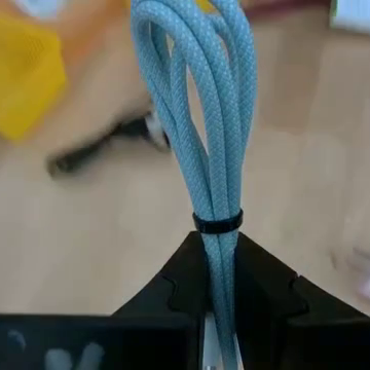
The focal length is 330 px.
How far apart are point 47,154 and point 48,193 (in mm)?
43

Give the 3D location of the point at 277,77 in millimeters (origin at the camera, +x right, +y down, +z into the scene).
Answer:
(96, -111, 347)

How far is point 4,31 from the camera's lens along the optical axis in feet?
1.14

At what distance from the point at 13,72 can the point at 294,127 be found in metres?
0.31

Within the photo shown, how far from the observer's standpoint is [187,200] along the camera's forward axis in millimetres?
298

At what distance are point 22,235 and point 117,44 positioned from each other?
0.772 ft

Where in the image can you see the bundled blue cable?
(205, 123)

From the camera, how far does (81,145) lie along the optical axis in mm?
320

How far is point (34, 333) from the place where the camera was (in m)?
0.04

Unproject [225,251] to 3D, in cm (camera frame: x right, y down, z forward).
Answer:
(1.1, 1.8, 8.8)

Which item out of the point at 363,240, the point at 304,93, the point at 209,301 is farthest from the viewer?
the point at 304,93

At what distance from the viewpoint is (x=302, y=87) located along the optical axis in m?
0.34

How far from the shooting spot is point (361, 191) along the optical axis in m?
0.29

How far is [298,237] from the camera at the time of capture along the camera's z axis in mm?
279

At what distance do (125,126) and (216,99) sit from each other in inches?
9.37

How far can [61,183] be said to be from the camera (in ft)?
1.02

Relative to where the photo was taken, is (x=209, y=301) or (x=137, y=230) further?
(x=137, y=230)
